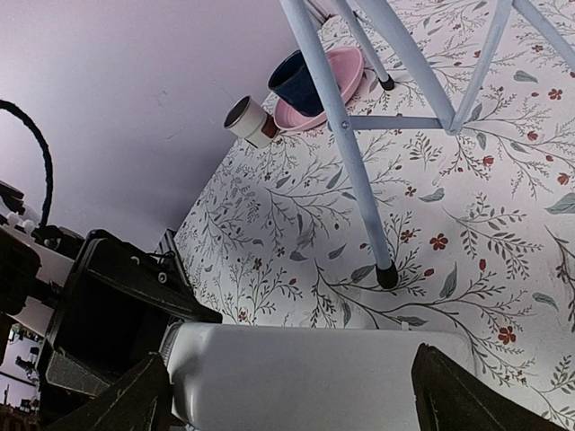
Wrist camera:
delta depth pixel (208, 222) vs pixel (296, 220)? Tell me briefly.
The depth of pixel (208, 222) exceeds that of pixel (296, 220) by 0.20 m.
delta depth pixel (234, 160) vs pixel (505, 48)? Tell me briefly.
The depth of pixel (234, 160) exceeds that of pixel (505, 48) by 0.39 m.
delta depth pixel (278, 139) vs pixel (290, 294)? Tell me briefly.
The depth of pixel (278, 139) exceeds that of pixel (290, 294) by 0.20 m.
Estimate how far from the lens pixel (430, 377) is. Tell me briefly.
The depth of pixel (430, 377) is 0.08 m.
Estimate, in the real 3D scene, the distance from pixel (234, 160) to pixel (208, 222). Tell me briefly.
A string stretched from pixel (234, 160) to pixel (208, 222) would measure 0.15 m.
